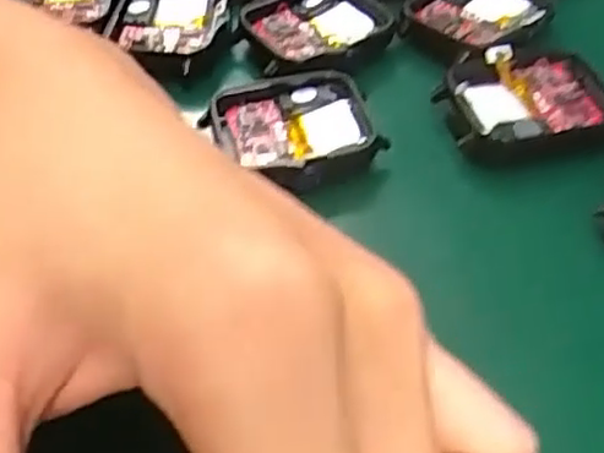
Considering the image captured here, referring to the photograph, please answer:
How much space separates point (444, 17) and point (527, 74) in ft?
0.127

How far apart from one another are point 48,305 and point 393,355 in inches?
2.13

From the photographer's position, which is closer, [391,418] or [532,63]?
[391,418]

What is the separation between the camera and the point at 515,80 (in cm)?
24.1

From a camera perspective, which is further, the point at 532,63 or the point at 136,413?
the point at 532,63

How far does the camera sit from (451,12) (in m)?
0.267

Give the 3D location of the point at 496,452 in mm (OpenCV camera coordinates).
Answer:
(35, 41, 148)

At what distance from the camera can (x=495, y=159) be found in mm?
224

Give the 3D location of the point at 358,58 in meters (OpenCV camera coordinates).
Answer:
(0.017, -0.052, 0.249)

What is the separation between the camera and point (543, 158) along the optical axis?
0.222 metres

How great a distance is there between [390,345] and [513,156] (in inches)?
4.52

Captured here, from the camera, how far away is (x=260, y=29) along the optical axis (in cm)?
25.9

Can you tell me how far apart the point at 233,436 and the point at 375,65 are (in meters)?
0.170

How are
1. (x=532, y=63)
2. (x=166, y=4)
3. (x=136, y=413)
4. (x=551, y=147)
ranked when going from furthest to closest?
1. (x=166, y=4)
2. (x=532, y=63)
3. (x=551, y=147)
4. (x=136, y=413)

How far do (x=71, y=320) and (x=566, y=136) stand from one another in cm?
15.0

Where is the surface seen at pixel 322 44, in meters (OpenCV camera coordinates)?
(0.006, -0.057, 0.253)

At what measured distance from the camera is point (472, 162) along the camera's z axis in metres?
0.226

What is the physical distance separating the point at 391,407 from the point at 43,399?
0.055 meters

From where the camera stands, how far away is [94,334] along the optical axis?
119 millimetres

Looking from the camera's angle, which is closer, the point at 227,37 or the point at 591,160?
the point at 591,160

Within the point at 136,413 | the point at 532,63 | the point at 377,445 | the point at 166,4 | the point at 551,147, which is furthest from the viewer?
the point at 166,4

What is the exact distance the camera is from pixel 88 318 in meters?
0.120

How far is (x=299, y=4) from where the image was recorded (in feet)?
0.874
